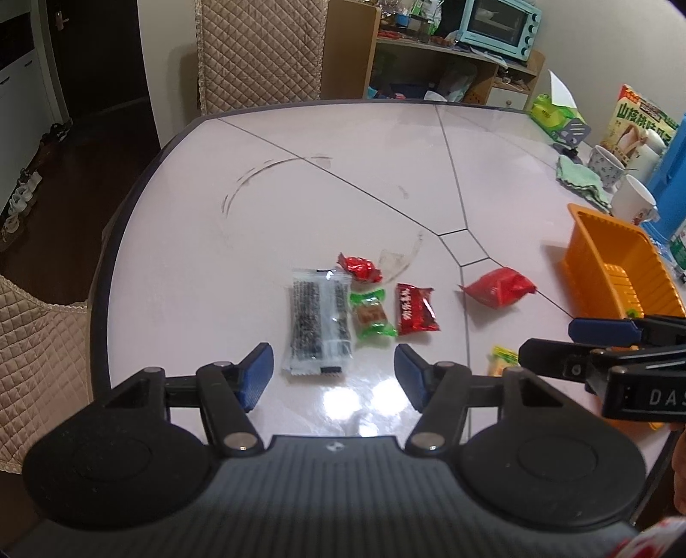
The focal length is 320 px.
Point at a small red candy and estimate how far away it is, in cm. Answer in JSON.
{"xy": [360, 268], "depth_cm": 26.8}
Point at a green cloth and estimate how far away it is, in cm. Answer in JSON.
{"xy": [579, 179], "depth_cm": 45.5}
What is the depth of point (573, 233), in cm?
30.4
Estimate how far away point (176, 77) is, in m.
0.991
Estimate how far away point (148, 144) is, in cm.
165.3
